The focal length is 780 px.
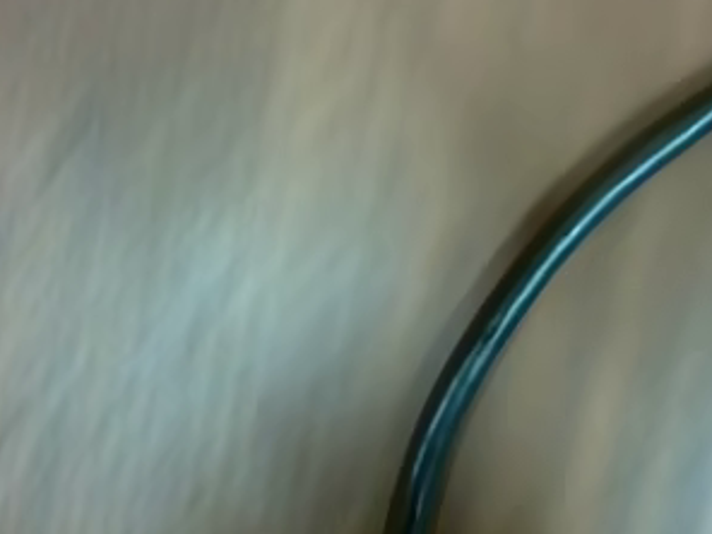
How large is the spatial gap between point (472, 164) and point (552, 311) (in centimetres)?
2.0

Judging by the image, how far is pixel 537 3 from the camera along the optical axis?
0.312 ft

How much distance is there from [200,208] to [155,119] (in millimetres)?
13

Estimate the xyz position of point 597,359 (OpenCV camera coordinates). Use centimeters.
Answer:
(3.0, 1.1, 9.3)

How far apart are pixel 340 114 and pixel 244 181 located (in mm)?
15

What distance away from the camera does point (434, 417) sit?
0.311ft

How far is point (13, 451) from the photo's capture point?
10.4 centimetres

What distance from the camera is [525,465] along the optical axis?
0.095 metres

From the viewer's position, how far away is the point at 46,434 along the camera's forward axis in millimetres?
103

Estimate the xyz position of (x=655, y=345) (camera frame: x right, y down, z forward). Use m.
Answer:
(0.037, 0.010, 0.093)

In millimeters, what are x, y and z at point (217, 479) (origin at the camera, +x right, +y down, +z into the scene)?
(-18, 27, 100)

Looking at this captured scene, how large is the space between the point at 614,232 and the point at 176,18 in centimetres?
6.0

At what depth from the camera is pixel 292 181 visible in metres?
0.099

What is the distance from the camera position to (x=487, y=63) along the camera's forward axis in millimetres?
96

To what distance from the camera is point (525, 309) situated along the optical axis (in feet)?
0.308

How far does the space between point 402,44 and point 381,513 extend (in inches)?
2.30

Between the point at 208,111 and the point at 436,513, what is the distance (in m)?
0.058

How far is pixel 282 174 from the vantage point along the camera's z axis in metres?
0.099
